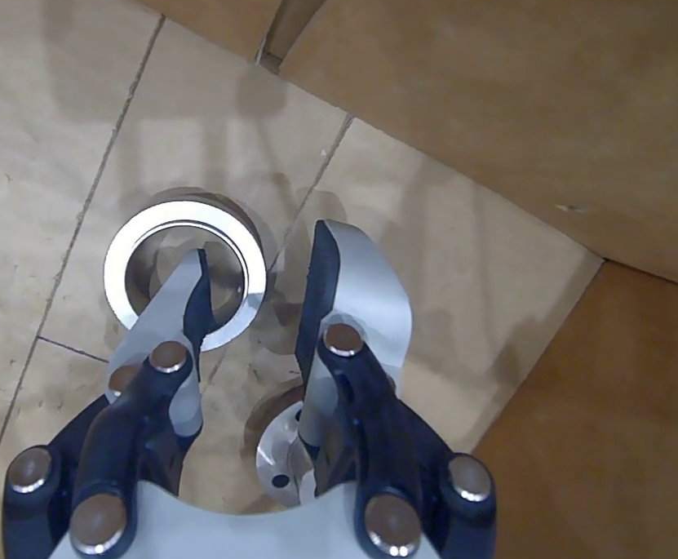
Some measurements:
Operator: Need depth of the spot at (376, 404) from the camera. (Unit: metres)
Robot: About 0.080 metres from the camera.
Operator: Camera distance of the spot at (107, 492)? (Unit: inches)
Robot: Maybe 2.4 inches.
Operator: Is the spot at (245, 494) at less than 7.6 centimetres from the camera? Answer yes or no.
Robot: no
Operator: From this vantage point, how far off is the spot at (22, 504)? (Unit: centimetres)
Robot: Somewhere near 6.0 centimetres.
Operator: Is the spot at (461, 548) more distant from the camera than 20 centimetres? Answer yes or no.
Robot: no
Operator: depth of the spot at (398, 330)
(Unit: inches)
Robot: 3.9 inches, roughly.
